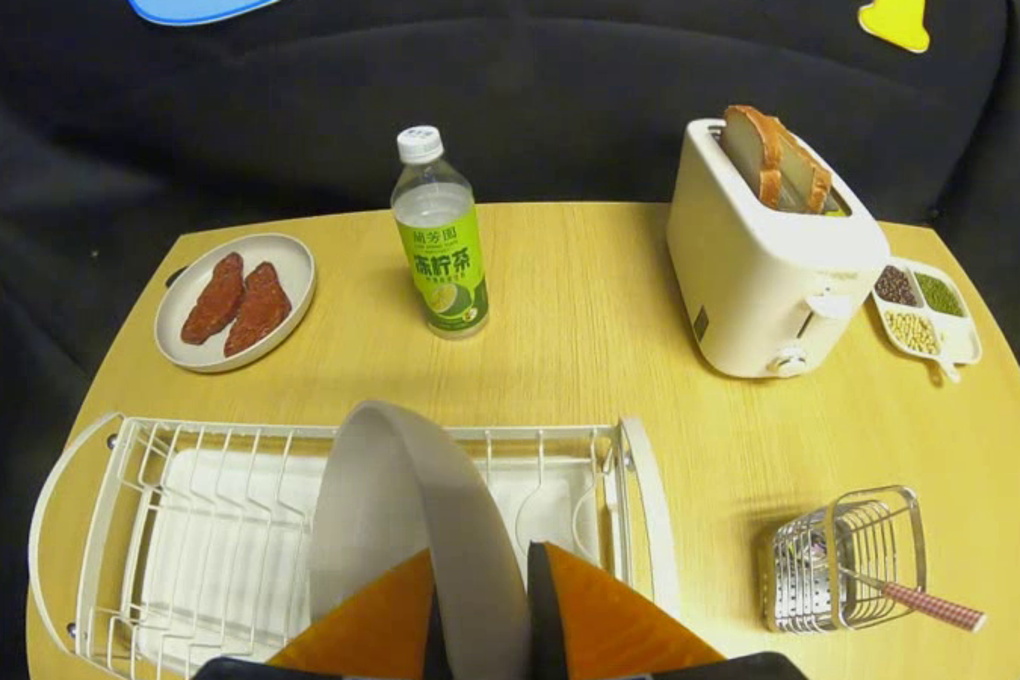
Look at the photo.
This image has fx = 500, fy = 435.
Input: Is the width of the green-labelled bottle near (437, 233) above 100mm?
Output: no
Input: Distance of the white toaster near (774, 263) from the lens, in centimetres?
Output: About 28.7cm.
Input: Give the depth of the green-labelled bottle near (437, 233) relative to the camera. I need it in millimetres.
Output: 346mm or so.
